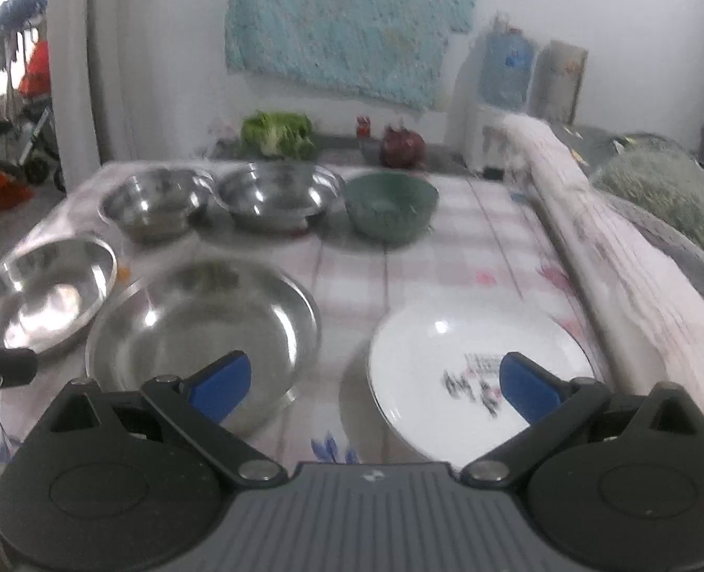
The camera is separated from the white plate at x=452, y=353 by 315 mm.
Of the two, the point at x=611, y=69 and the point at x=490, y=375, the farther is the point at x=611, y=69.
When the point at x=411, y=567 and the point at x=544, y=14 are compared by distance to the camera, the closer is the point at x=411, y=567.
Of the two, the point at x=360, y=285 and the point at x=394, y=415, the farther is the point at x=360, y=285.
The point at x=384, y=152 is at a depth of 760 mm.
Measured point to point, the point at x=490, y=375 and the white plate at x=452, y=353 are 37 mm apart.
